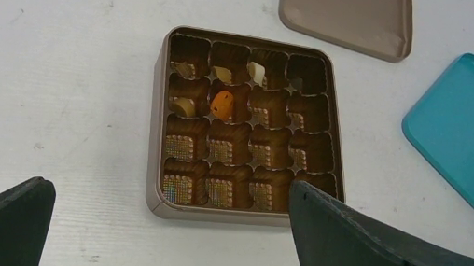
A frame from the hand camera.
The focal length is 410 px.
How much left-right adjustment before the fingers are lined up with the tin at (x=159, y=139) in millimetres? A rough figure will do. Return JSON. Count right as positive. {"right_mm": -18}
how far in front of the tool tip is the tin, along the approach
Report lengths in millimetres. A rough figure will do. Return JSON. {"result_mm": 157}
